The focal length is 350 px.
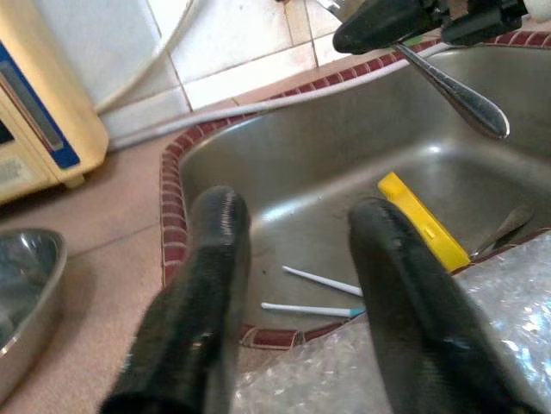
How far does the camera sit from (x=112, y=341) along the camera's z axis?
0.165 m

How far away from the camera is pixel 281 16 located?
0.455 m

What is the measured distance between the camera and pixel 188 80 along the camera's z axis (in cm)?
45.0

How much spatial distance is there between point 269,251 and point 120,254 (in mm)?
214

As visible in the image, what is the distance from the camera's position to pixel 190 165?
372mm

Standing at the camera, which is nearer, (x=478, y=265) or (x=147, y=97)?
(x=478, y=265)

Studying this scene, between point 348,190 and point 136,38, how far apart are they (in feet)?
1.077

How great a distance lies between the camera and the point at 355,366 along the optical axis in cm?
10.1

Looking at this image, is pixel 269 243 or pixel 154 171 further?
pixel 269 243

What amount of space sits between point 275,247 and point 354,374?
32.1cm

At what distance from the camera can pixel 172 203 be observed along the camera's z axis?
267 mm

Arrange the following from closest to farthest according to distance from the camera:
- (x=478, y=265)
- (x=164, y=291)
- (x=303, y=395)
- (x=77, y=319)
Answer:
(x=164, y=291) → (x=303, y=395) → (x=478, y=265) → (x=77, y=319)

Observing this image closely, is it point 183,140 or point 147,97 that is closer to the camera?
point 183,140

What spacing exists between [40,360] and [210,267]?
15.3 cm

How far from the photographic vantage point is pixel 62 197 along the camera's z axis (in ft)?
1.059

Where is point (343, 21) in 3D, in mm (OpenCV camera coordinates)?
(40, -117, 215)

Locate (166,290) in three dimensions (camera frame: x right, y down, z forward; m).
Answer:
(-0.022, 0.016, 0.067)

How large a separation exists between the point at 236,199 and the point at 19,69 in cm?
26.5

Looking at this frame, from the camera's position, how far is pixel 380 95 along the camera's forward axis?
443mm

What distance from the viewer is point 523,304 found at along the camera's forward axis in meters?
0.109

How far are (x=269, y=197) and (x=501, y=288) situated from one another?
34.5 centimetres

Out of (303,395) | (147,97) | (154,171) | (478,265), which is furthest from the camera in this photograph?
(147,97)

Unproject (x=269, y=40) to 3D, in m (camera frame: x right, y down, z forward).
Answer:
(-0.014, -0.225, 0.463)
